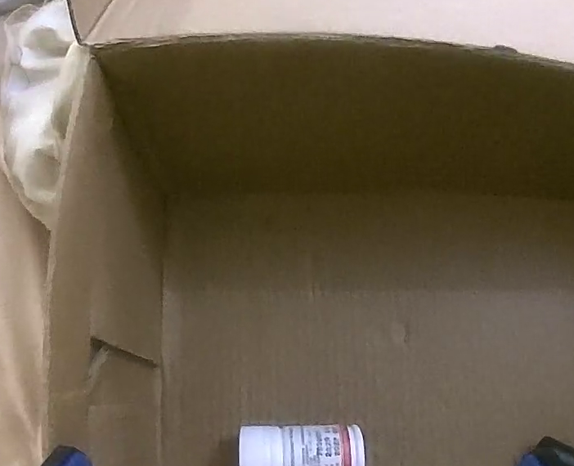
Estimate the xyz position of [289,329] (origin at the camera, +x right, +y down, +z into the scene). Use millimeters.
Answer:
(1, 41, 212)

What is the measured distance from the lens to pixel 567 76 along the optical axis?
0.458 ft

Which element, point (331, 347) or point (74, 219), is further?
point (331, 347)

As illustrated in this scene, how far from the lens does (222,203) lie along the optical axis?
9.07 inches

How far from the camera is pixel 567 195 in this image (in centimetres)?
22.7

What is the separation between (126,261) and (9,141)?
149 mm

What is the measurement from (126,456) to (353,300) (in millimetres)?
115

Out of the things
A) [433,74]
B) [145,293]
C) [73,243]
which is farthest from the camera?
[145,293]

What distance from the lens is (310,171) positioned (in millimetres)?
212

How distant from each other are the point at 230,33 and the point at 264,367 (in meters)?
0.133

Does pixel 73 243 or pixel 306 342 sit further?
pixel 306 342

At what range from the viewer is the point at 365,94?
0.520 feet

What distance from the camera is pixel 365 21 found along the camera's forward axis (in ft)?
0.466

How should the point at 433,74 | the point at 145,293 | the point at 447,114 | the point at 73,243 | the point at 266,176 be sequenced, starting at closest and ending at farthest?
the point at 73,243 < the point at 433,74 < the point at 447,114 < the point at 145,293 < the point at 266,176

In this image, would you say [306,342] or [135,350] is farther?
[306,342]

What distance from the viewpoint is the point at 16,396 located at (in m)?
0.204

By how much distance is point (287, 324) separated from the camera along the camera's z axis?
21.3cm

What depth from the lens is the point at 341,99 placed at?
6.35 inches

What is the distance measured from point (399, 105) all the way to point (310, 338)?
0.341ft

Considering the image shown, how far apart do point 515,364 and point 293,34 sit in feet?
0.553

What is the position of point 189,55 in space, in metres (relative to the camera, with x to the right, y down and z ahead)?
(-0.028, -0.053, 0.140)

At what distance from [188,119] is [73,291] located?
7.6 cm

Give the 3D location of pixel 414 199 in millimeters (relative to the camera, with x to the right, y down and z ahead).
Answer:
(59, -16, 232)
